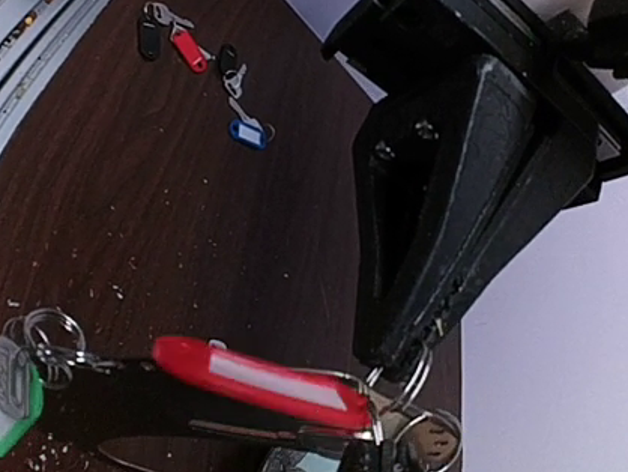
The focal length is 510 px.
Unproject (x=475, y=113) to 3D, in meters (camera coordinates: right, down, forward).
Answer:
(0.038, -0.029, 0.114)

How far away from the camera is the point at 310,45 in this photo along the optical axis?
0.665 m

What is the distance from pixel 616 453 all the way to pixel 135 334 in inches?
24.00

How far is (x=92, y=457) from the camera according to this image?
30.1 cm

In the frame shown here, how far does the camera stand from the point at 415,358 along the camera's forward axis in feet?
0.391

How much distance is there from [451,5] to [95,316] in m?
0.314

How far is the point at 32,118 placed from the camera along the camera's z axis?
12.84 inches

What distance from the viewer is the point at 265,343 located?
0.460m

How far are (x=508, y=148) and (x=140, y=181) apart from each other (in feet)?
1.103

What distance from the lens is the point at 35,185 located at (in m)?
0.320

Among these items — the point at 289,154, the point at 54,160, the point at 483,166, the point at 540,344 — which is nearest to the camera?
the point at 483,166

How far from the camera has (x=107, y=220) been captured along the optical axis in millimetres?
363

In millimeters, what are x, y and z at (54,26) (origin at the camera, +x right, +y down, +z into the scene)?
(-213, -161, 352)

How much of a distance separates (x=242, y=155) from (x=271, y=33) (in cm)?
19.1

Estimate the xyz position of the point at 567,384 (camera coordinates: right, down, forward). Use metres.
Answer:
(0.361, 0.223, 0.659)

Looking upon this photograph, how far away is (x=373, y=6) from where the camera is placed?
13.1cm

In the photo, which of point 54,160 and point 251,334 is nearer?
point 54,160

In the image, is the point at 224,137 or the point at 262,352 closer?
the point at 262,352

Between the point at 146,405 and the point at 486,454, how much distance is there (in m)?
0.680

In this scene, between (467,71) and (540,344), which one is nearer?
(467,71)

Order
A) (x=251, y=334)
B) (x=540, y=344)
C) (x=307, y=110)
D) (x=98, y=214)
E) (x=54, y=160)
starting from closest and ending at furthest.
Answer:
(x=54, y=160), (x=98, y=214), (x=251, y=334), (x=307, y=110), (x=540, y=344)

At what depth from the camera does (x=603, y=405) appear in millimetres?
608

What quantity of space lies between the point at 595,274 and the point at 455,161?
0.725 m
